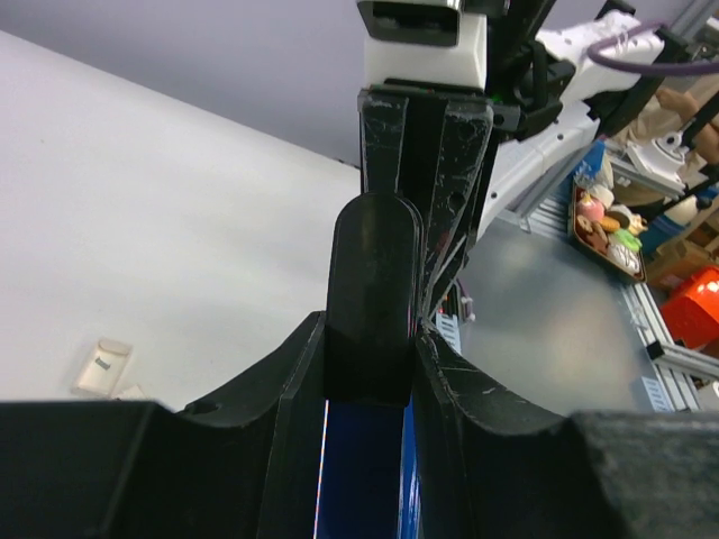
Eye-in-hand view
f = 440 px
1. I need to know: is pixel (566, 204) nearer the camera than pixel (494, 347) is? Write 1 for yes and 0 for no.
0
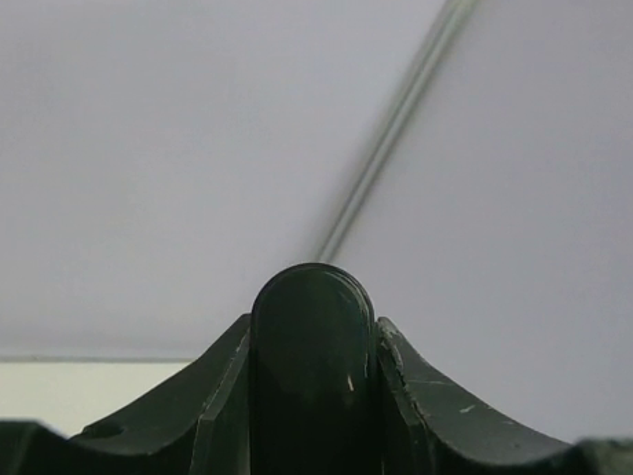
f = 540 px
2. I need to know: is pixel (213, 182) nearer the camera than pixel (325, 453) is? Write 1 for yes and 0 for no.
0
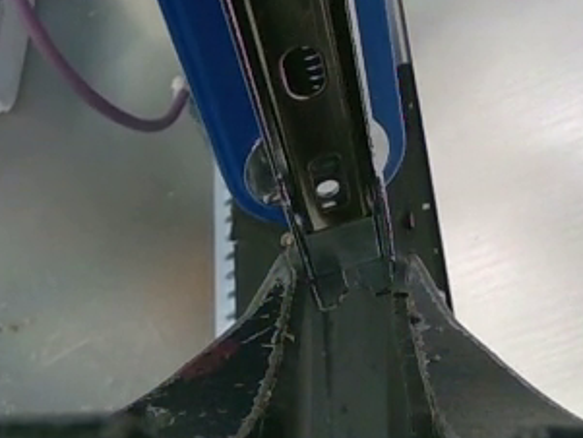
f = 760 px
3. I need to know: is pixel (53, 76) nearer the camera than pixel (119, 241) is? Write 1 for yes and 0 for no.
0
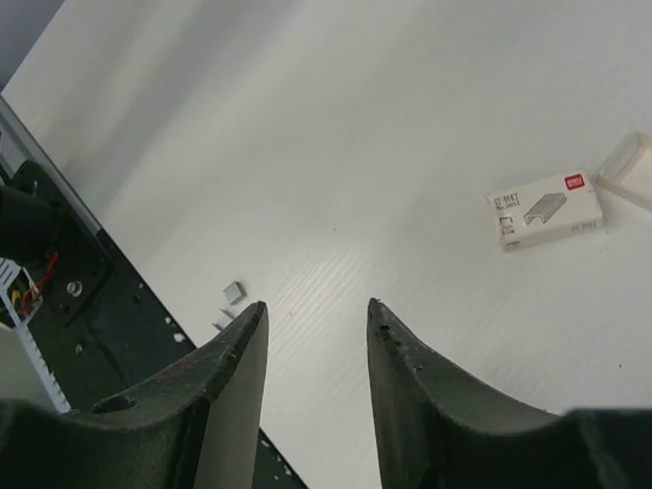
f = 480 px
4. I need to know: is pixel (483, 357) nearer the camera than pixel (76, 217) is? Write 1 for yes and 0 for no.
1
